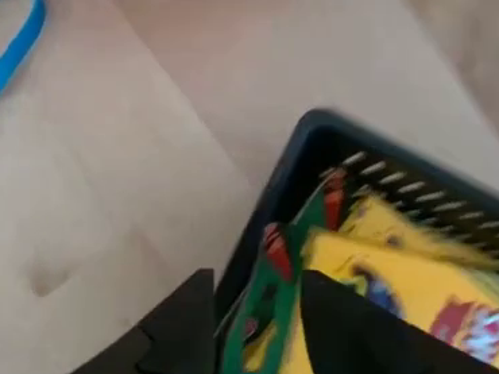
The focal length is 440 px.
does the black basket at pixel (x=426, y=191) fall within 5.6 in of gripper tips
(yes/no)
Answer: yes
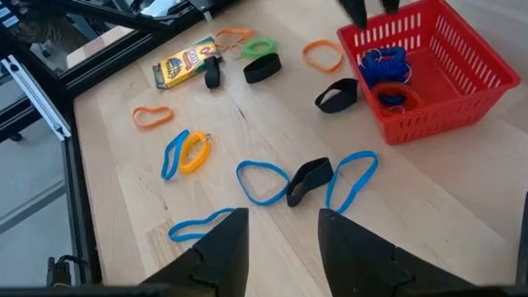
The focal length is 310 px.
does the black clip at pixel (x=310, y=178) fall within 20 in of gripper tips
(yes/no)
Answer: yes
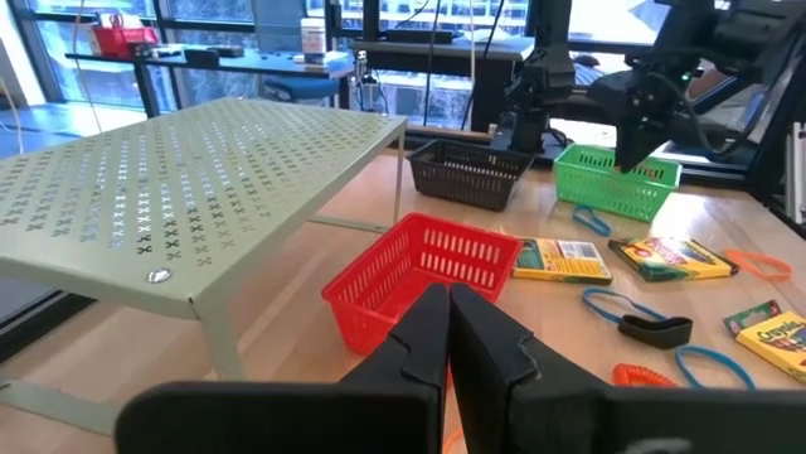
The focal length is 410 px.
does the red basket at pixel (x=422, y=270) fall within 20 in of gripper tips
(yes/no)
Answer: yes
